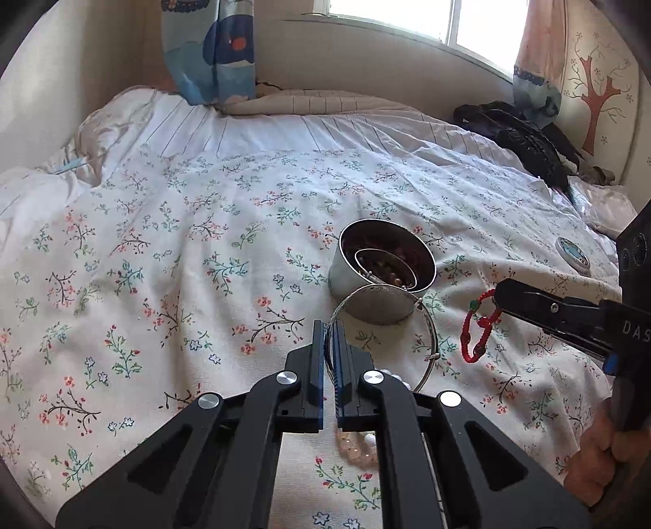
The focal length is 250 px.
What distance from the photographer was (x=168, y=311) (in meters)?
0.208

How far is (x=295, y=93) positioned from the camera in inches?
30.11

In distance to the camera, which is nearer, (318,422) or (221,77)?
(318,422)

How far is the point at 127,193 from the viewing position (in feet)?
1.111

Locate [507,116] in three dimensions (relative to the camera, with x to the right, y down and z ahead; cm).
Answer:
(76.3, -61.4, 68.5)

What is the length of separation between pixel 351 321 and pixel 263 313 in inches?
3.12

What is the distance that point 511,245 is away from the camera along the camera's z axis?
31.4cm

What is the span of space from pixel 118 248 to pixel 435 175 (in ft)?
1.900

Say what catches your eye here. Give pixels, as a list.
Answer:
- blue patterned curtain (210, 49)
- small round lid (573, 252)
- round metal tin (381, 281)
- red cord bracelet (482, 323)
- thin silver bangle (423, 322)

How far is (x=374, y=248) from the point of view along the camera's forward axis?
0.888 feet

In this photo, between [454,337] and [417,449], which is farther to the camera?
[454,337]

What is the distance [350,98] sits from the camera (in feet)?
2.478

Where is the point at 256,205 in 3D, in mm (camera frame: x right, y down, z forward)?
(-89, -79, 319)

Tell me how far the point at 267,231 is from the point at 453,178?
41.2cm

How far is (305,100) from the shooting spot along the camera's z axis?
724 millimetres

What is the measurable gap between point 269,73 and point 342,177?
0.773 meters

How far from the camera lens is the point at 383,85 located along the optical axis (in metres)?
0.858
